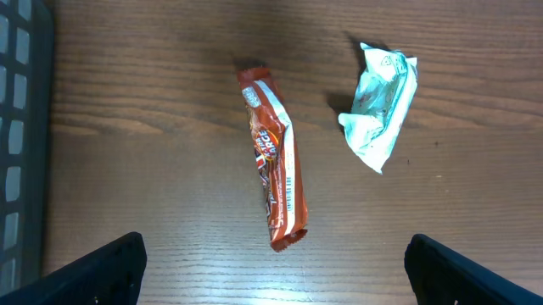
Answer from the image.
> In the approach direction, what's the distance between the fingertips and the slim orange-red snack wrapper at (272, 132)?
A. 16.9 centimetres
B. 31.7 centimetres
A
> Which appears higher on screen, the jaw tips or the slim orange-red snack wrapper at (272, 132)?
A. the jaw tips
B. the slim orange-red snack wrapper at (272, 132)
B
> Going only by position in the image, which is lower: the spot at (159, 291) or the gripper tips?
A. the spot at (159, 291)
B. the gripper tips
A
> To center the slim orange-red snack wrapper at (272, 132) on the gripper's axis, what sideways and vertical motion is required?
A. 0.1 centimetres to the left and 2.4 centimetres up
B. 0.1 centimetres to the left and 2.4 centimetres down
B
